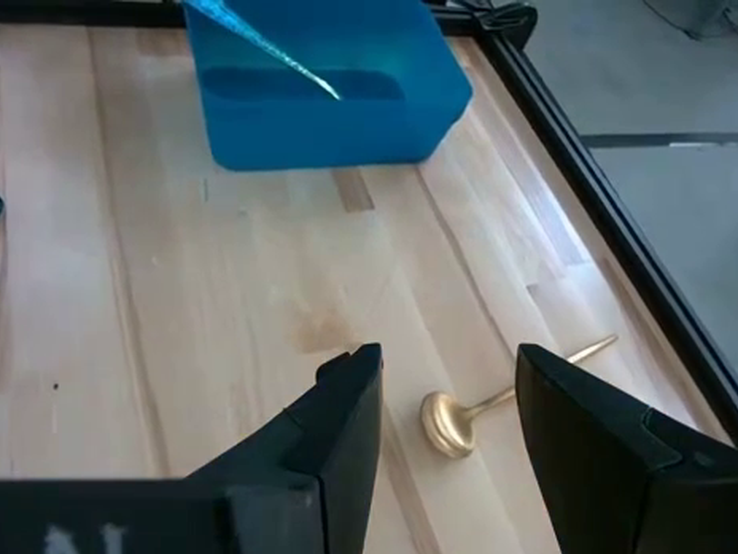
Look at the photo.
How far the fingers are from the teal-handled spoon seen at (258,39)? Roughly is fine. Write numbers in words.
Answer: thirty-four centimetres
